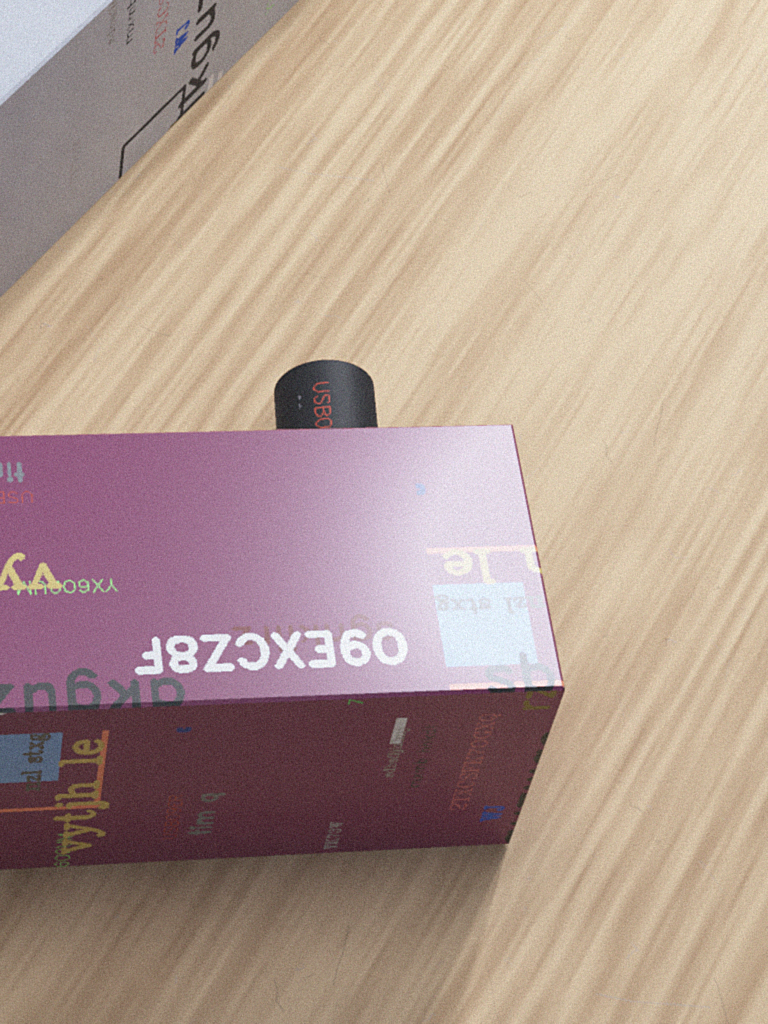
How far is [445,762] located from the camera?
64.7 cm

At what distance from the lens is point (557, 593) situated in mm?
729

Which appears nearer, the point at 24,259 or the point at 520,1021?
the point at 520,1021

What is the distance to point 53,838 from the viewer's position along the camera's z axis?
65.2 centimetres

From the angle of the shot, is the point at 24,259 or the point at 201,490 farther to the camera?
the point at 24,259

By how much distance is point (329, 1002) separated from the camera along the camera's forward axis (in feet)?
2.15

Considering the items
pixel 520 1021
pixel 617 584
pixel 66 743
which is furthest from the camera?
pixel 617 584

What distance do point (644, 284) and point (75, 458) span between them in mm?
212

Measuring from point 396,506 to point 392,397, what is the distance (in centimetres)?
11.3

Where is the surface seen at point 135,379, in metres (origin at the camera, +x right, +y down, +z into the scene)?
(-0.065, -0.035, 0.750)

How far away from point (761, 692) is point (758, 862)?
0.05m

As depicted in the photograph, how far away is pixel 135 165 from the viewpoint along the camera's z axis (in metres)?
0.79

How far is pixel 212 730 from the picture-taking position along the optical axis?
62.2cm

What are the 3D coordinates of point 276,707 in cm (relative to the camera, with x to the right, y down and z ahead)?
(-2.3, 4.2, 61.8)

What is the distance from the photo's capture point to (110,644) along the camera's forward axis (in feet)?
2.02

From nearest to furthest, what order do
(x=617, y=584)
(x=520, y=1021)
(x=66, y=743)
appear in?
(x=66, y=743)
(x=520, y=1021)
(x=617, y=584)

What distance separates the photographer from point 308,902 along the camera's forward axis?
66.8 cm

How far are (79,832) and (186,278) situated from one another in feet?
0.60

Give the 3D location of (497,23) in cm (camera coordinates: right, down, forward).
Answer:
(3.3, -14.4, 84.5)

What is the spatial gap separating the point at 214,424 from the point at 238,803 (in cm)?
13.0

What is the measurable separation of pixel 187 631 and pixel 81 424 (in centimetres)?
13.1

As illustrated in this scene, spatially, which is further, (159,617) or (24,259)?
(24,259)

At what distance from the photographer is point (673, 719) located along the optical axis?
712 mm
